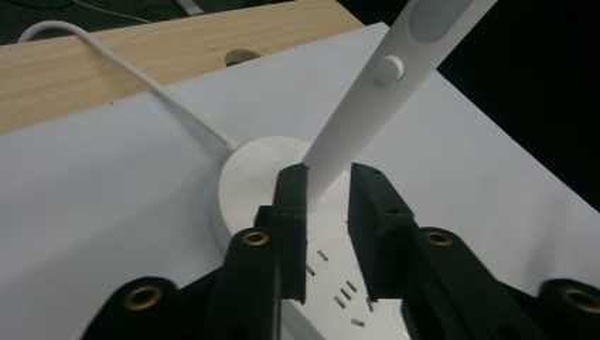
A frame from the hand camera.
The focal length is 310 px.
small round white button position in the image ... (389, 68)
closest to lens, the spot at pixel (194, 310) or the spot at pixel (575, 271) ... spot at pixel (194, 310)
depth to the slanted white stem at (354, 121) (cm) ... 13.0
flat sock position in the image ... can't see any flat sock
